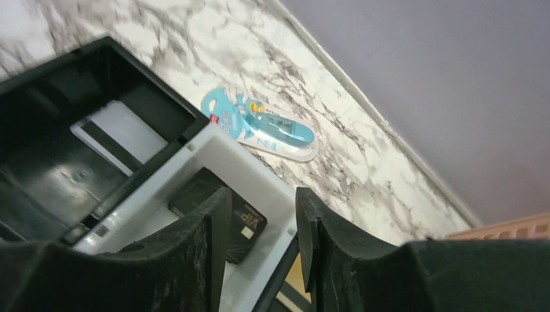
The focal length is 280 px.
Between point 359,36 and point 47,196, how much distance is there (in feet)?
1.570

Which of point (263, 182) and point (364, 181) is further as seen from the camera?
point (364, 181)

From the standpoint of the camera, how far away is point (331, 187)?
1.262ft

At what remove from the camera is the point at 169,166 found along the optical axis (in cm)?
22.0

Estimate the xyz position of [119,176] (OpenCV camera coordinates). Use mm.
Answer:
(-152, 18, 270)

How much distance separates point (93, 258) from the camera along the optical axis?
41mm

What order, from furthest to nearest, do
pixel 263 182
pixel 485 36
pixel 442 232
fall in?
pixel 442 232 → pixel 485 36 → pixel 263 182

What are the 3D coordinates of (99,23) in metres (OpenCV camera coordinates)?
(-0.215, -0.163, 0.337)

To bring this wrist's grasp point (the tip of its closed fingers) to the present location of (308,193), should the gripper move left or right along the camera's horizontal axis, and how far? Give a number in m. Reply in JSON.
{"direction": "right", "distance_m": 0.021}

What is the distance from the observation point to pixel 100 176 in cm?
26.5

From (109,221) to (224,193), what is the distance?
0.354 ft

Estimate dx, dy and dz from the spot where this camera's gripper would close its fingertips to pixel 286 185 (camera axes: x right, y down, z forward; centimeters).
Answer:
(1.6, 0.7, 11.2)

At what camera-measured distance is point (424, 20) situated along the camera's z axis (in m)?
0.406

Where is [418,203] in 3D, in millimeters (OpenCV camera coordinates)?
(227, 73, 449)

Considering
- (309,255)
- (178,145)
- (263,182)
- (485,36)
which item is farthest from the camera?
(485,36)

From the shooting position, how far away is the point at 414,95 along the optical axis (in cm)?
47.1

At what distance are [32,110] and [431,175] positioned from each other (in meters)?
0.549

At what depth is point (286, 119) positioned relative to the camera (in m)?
0.378

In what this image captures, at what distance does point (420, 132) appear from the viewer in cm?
49.7

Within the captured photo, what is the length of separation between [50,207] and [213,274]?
0.217 metres

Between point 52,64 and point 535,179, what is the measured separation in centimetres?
61.2

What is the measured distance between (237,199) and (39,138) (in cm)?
18.7

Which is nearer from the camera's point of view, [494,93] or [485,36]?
[485,36]

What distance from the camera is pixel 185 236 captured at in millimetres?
81

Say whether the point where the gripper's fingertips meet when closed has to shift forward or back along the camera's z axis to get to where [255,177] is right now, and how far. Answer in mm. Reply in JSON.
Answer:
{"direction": "forward", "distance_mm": 110}

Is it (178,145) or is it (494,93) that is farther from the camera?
(494,93)

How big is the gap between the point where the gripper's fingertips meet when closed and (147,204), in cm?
10.7
